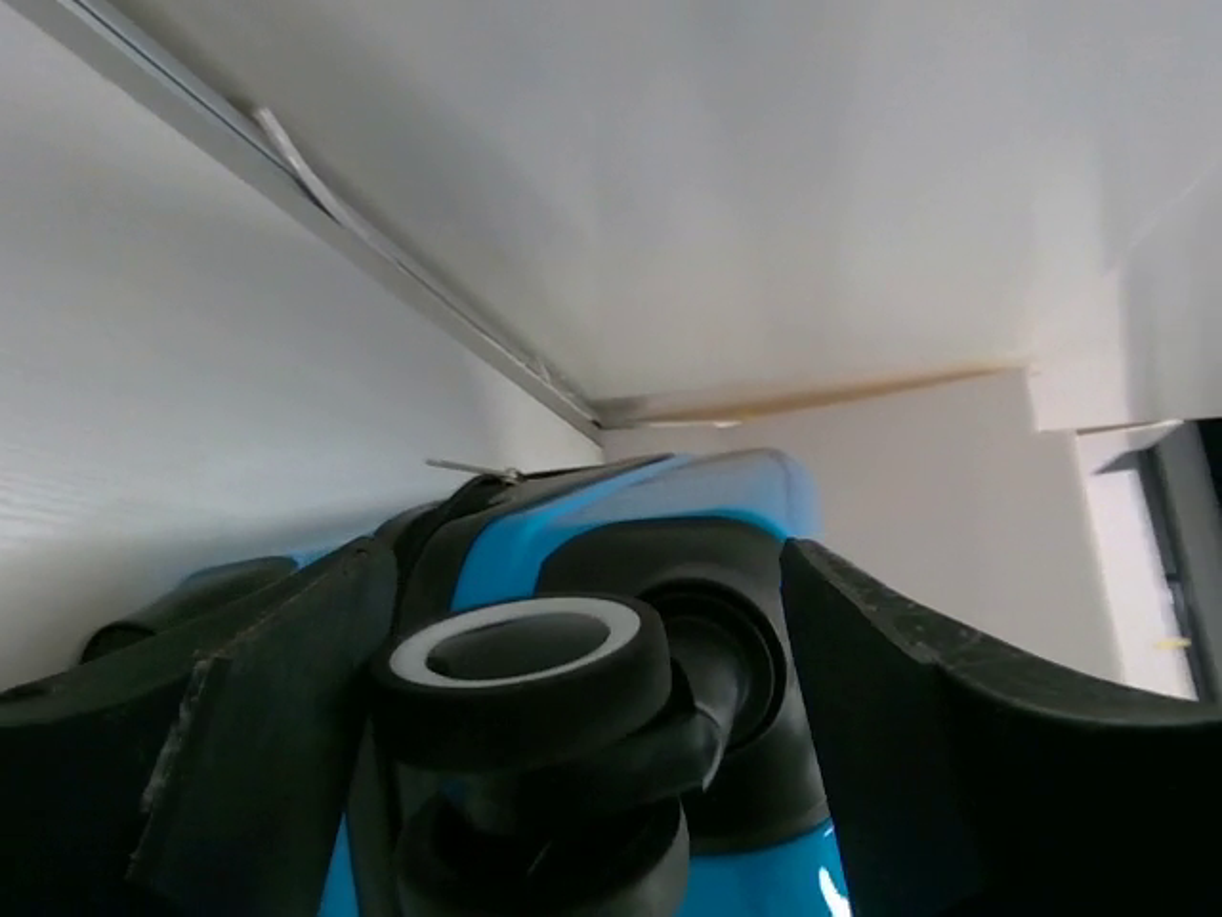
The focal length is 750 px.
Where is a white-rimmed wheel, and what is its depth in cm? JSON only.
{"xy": [531, 682], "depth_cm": 11.2}
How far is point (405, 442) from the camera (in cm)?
45.6
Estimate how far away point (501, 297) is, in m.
0.605
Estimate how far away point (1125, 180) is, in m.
0.472
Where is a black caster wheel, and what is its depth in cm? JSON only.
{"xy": [621, 868], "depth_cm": 12.3}
